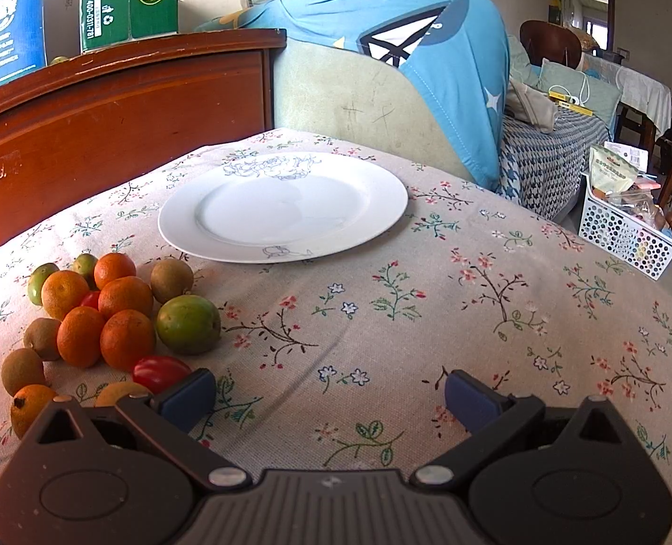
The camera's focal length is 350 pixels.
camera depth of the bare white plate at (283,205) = 0.287 metres
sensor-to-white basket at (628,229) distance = 0.804 metres
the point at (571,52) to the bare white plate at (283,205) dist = 1.987 metres
